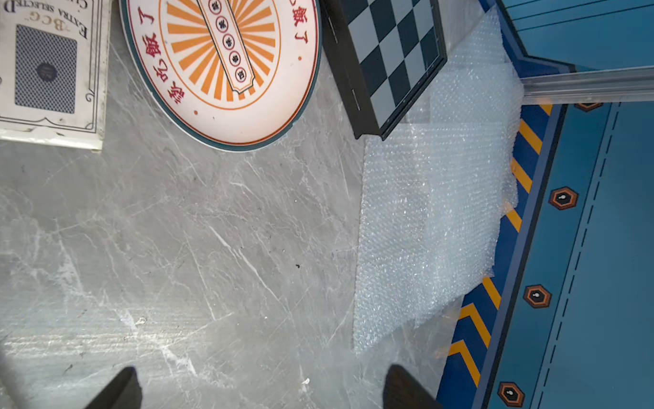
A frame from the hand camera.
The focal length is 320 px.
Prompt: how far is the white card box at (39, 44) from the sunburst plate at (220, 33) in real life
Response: 0.125 m.

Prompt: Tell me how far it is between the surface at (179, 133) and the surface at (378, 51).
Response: 0.216 m.

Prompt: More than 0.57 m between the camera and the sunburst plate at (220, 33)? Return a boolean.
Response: False

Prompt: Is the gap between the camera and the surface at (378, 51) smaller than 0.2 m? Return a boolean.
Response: False

